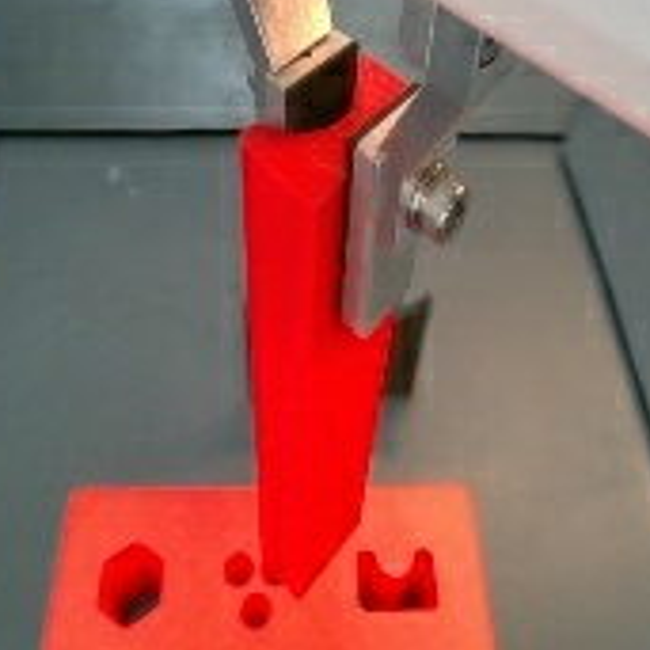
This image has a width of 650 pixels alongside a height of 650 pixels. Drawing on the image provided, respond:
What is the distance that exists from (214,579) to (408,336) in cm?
17.2

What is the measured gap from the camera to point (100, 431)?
1.324 feet

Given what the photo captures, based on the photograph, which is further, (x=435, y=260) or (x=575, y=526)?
(x=435, y=260)

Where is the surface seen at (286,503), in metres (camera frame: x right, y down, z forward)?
(-0.012, 0.043, 0.189)

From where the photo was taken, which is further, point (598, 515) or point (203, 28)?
point (203, 28)

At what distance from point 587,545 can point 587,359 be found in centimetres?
11.9

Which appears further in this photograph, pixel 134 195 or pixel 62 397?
pixel 134 195

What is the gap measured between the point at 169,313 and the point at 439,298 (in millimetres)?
212

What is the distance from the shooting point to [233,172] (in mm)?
544

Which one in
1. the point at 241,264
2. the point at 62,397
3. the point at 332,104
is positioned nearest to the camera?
the point at 332,104

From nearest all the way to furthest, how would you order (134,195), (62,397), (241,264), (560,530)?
(560,530) < (62,397) < (241,264) < (134,195)

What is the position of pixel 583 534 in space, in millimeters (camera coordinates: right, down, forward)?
(166, 101, 382)

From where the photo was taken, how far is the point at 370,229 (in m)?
0.120

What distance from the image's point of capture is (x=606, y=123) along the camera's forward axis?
518 mm

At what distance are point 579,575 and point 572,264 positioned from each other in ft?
0.693

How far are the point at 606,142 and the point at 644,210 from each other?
68 mm

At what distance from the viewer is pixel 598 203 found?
0.519 meters

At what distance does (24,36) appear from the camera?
525 millimetres

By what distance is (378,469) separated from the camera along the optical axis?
0.400 metres

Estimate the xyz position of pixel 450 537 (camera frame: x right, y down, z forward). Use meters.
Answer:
(0.069, 0.088, 0.325)

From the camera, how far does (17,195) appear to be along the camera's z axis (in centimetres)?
51.6

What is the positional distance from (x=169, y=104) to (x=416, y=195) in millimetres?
500

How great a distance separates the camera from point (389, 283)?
0.133 metres
